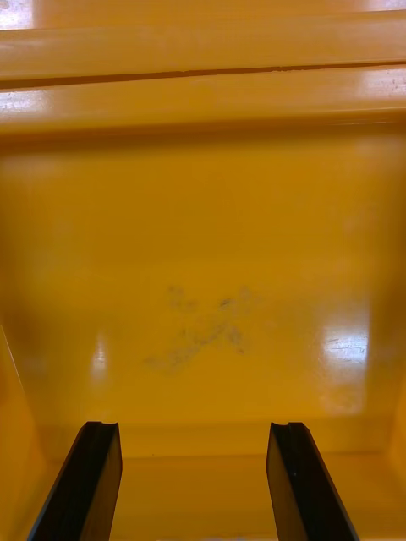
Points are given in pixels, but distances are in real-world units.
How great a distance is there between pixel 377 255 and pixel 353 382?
0.347 feet

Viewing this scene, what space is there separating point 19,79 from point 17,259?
12.7cm

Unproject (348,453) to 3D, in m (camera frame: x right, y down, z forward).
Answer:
(0.134, 0.161, 0.290)

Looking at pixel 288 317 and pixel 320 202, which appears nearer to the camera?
pixel 320 202

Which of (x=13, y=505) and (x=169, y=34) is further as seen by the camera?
(x=13, y=505)

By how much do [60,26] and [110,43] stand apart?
0.247ft

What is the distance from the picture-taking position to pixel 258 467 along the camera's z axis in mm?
283

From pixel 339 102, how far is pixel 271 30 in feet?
0.115

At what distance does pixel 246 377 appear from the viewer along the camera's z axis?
10.05 inches

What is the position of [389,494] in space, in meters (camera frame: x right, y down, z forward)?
(0.154, 0.178, 0.262)

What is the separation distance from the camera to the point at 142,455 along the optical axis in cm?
29.0

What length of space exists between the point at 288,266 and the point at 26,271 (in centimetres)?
17.2

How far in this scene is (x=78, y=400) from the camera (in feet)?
0.869

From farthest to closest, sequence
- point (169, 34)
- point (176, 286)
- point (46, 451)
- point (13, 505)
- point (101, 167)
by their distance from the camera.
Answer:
point (46, 451)
point (13, 505)
point (176, 286)
point (101, 167)
point (169, 34)

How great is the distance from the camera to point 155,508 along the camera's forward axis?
256 millimetres

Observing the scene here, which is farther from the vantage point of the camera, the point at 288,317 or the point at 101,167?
the point at 288,317

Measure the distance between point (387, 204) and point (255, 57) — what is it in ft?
0.437

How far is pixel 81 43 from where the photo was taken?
115 mm

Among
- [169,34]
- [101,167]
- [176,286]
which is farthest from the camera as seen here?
[176,286]

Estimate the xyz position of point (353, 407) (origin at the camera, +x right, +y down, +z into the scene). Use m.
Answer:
(0.128, 0.111, 0.269)

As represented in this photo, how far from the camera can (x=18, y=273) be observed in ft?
0.724

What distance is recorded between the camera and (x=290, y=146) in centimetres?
18.8

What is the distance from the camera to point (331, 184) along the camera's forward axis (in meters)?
0.197
